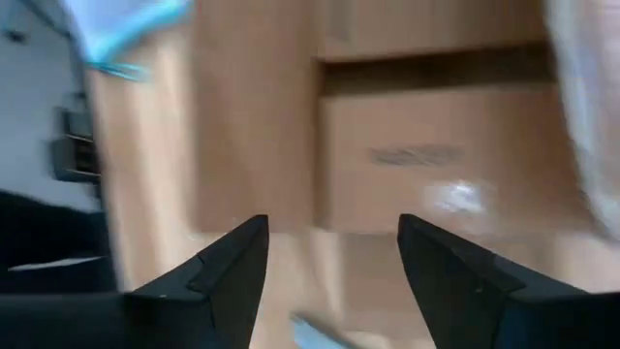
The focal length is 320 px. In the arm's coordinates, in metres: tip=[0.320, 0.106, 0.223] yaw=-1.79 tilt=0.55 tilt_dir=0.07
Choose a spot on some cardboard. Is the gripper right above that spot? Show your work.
Cardboard: pixel (371, 29)
Spot straight below the gripper: (354, 230)
Error right in the picture ≈ 0.020 m
Error up in the picture ≈ 0.161 m
Picture right, in the arm's axes = (cos(yaw), sin(yaw)) = (cos(-1.79), sin(-1.79)) = (-0.217, -0.976)
Picture up, in the arm's axes = (-sin(yaw), cos(yaw)) = (0.976, -0.217)
Move = error right × picture right + error up × picture up = 0.020 × (-0.217, -0.976) + 0.161 × (0.976, -0.217) = (0.153, -0.054) m
Target = tip + move = (0.320, 0.106) + (0.153, -0.054) = (0.473, 0.052) m
Distance to move = √(0.153² + (-0.054)²) = 0.162 m
Lined up (within 0.02 m)? 0.162 ≥ 0.02, so no
